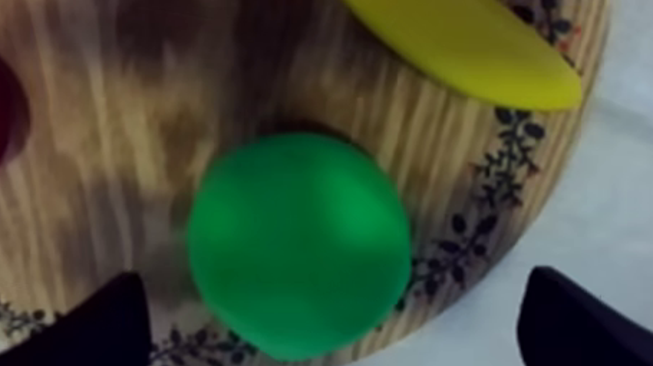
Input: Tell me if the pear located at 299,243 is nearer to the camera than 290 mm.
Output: Yes
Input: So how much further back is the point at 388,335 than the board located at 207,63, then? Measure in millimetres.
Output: 41 mm
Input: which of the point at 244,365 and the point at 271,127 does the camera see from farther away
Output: The point at 244,365
